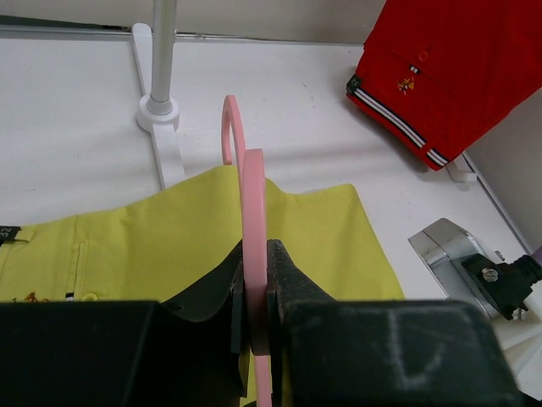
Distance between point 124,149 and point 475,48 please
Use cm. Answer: It's about 51.2cm.
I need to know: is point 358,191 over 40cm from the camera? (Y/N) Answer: Y
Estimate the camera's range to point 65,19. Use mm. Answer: 548mm, roughly.
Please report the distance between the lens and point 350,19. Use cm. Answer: Roughly 71.3cm.
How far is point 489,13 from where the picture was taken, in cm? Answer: It's about 44.3cm away.
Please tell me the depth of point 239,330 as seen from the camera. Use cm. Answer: It's 8.1cm away.
